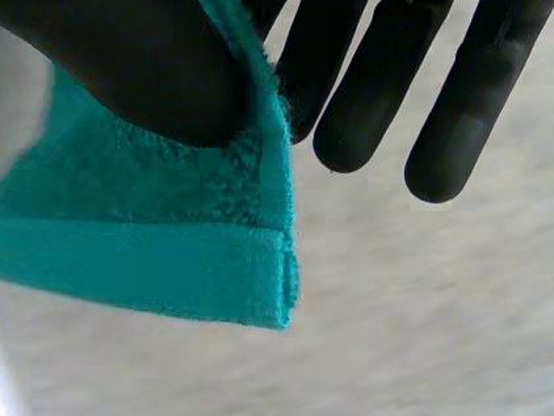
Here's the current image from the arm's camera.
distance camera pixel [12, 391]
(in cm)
53 centimeters, roughly.
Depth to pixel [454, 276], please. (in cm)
About 56 centimeters.
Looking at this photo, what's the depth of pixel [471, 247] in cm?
The depth is 56 centimeters.
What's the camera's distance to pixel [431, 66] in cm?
54 centimeters, roughly.
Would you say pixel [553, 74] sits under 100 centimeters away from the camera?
Yep
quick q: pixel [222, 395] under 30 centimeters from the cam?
Nope
